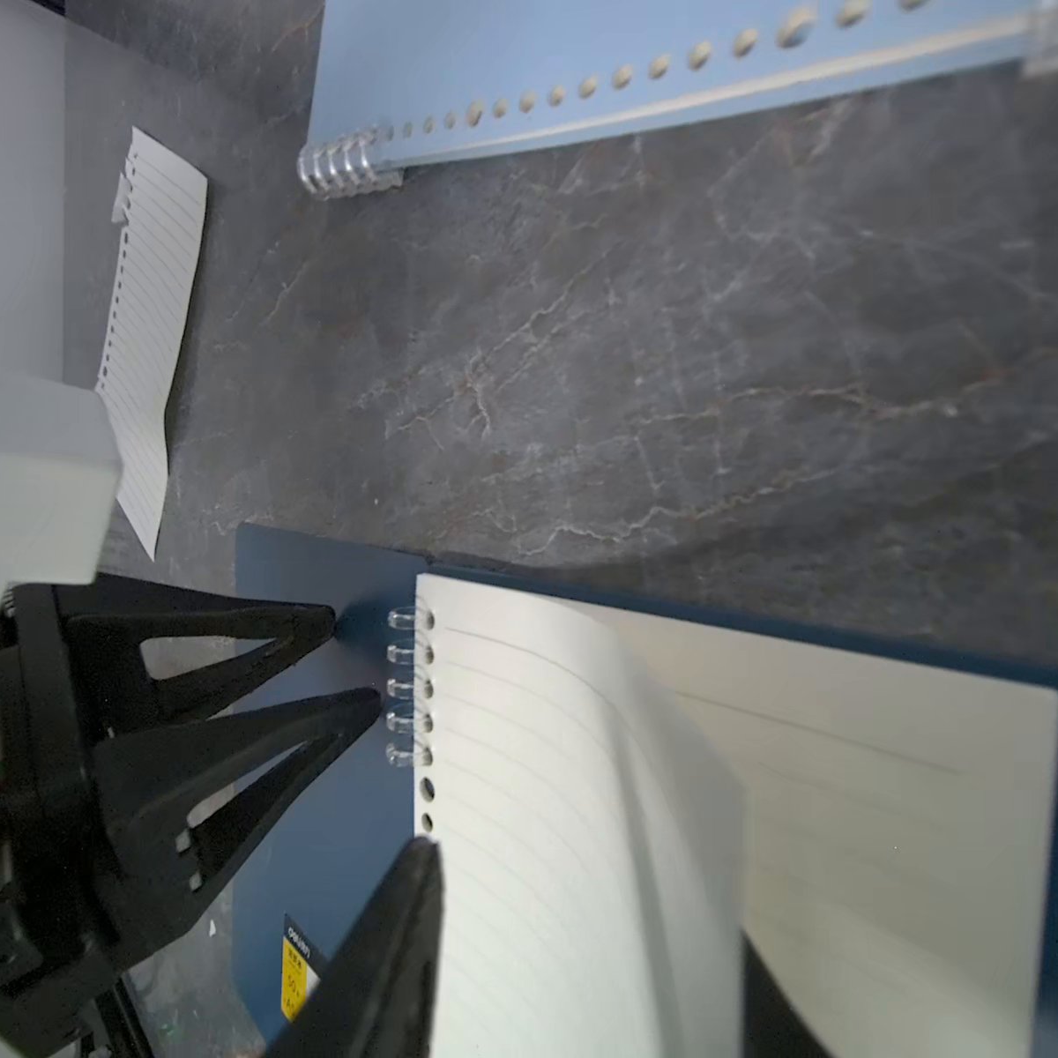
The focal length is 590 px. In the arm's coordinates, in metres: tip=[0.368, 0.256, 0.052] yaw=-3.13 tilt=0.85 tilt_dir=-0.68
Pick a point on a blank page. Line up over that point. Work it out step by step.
Blank page: pixel (583, 813)
Going straight down, the gripper lands at: (680, 784)
Offset right in the picture ≈ -0.026 m
Offset up in the picture ≈ -0.013 m
Picture right, in the arm's axes = (cos(yaw), sin(yaw)) = (cos(-3.13), sin(-3.13)) = (-1.000, -0.012)
Picture up, in the arm's axes = (-sin(yaw), cos(yaw)) = (0.012, -1.000)
Move = offset right * picture right + offset up * picture up = -0.026 * (-1.000, -0.012) + (-0.013) * (0.012, -1.000) = (0.026, 0.013) m
Goal = tip + move = (0.368, 0.256) + (0.026, 0.013) = (0.394, 0.269) m
Distance to move = sqrt(0.026^2 + 0.013^2) = 0.029 m
Lined up already (within 0.02 m)? 0.029 >= 0.02, so no
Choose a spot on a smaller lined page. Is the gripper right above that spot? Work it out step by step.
Smaller lined page: pixel (166, 189)
Going straight down, the gripper lands at: (680, 784)
Offset right in the picture ≈ -0.310 m
Offset up in the picture ≈ 0.233 m
Picture right, in the arm's axes = (cos(yaw), sin(yaw)) = (cos(-3.13), sin(-3.13)) = (-1.000, -0.012)
Picture up, in the arm's axes = (-sin(yaw), cos(yaw)) = (0.012, -1.000)
Move = offset right * picture right + offset up * picture up = -0.310 * (-1.000, -0.012) + 0.233 * (0.012, -1.000) = (0.313, -0.229) m
Goal = tip + move = (0.368, 0.256) + (0.313, -0.229) = (0.681, 0.027) m
Distance to move = sqrt(0.313^2 + (-0.229)^2) = 0.388 m
Lined up (within 0.02 m)? 0.388 >= 0.02, so no
